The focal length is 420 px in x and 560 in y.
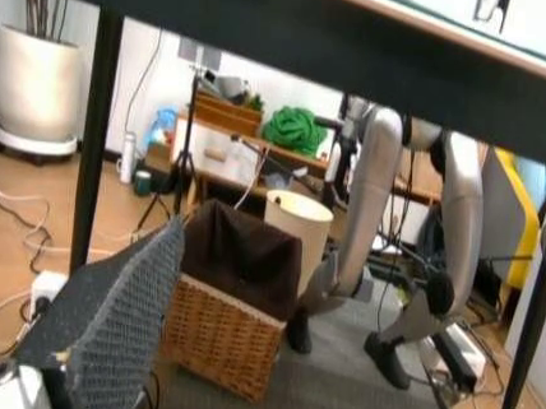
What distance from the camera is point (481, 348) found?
183.0 centimetres

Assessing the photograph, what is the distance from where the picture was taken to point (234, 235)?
4.385 feet

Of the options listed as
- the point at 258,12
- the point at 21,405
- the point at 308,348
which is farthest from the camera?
the point at 308,348

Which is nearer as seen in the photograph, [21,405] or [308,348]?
[21,405]

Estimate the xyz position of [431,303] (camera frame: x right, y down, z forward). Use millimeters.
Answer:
(443, 207, 1101)

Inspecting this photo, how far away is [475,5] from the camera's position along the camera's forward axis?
3.417 ft

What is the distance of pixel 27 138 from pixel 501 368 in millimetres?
2456

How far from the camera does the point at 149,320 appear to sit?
103mm

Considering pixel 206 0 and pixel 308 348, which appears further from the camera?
pixel 308 348

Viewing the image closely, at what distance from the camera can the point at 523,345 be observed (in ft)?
3.334

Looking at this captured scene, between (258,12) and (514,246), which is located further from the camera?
(514,246)

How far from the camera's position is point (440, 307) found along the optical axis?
1082mm

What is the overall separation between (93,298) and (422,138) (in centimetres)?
110.8

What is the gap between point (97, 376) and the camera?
81 millimetres

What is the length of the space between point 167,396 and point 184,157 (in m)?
1.194

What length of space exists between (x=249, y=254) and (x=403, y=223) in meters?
1.361

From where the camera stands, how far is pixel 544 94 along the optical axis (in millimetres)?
243

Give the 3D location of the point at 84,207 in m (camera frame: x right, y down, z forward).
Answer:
(-0.438, 0.005, 1.023)

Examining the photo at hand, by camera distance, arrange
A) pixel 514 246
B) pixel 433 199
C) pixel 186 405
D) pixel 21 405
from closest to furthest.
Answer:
pixel 21 405 → pixel 186 405 → pixel 514 246 → pixel 433 199

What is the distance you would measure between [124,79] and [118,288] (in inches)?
105.48

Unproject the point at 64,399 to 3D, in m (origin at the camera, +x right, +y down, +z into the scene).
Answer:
(-0.035, 0.025, 0.074)

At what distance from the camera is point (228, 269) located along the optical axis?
4.433 feet
